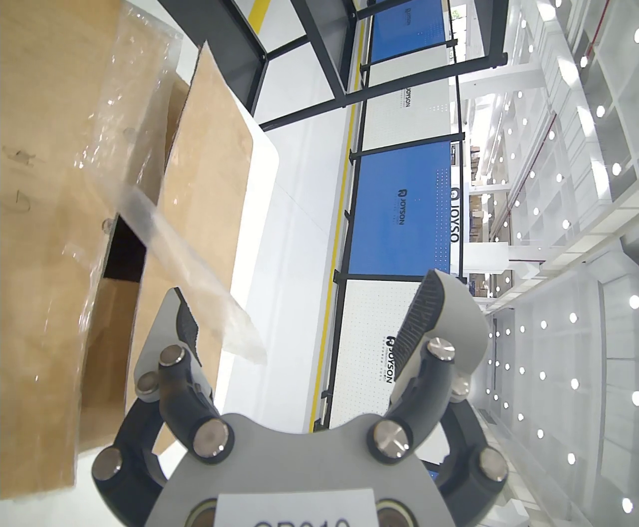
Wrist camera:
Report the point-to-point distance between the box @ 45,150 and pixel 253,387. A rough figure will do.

around 1540 mm

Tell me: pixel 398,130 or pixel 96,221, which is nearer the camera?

pixel 96,221

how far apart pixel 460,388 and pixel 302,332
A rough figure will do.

around 1909 mm

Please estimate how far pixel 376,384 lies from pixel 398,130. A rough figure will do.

around 2477 mm

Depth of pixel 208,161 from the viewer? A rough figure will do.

around 207 mm

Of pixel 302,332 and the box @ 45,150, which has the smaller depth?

the box @ 45,150

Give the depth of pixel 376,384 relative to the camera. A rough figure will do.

around 2053 mm

